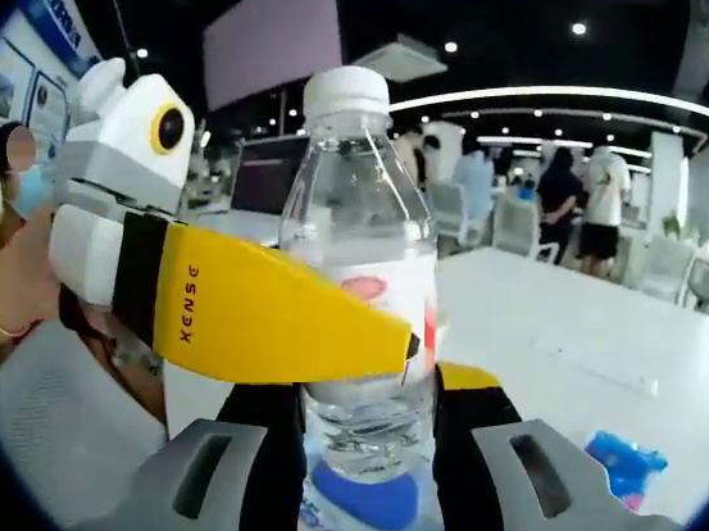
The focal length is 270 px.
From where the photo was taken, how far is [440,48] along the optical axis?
2.429 m

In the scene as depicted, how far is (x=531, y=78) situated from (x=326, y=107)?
4.373 m

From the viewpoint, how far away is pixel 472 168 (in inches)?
105.50

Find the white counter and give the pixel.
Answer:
(555,326)

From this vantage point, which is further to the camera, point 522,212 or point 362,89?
point 522,212

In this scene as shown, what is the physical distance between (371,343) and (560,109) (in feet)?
18.218

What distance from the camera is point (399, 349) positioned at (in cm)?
7.4

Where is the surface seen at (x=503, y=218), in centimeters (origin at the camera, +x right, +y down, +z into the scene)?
(141.1, -42.7, 228.5)

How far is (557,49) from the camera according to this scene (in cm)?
168.3

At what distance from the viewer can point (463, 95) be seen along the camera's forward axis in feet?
11.912

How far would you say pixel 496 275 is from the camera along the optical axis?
0.769 metres

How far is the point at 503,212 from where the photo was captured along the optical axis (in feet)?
7.465

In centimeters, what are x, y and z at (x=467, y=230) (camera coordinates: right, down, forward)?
(103.7, -31.5, 234.1)

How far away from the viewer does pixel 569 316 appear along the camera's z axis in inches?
19.37

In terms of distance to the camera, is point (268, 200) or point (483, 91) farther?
point (483, 91)

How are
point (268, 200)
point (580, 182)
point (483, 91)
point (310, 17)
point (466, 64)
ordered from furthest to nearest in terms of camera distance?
point (483, 91) → point (466, 64) → point (580, 182) → point (268, 200) → point (310, 17)

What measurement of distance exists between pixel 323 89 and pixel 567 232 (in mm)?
2679

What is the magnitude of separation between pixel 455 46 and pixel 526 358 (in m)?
3.239
